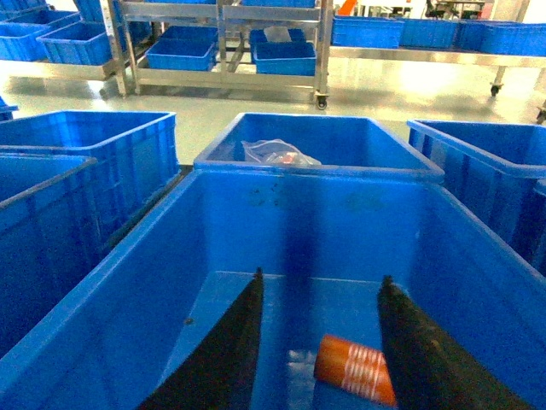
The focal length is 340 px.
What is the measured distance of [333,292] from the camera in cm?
46.9

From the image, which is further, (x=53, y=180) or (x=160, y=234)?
(x=53, y=180)

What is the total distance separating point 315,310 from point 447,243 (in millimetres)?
178

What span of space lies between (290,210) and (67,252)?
29.1 centimetres

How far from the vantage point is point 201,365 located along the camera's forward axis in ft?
0.22

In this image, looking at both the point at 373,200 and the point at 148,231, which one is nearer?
the point at 148,231

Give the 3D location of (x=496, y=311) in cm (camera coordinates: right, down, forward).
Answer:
(17.6, 8.0, 27.7)

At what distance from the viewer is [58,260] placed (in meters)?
0.42

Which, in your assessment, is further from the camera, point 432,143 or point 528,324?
point 432,143

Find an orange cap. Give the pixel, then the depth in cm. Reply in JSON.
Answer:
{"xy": [357, 368], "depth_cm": 31.9}

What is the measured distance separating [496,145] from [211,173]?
30.65 inches

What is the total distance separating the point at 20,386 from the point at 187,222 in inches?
9.73

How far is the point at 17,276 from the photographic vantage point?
0.35 m

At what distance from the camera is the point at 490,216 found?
51.6cm

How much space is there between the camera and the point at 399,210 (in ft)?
1.47

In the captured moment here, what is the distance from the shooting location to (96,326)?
22.2 centimetres

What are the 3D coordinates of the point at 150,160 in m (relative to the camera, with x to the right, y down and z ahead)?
(-0.281, -0.115, 0.745)

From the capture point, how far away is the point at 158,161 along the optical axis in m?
0.79
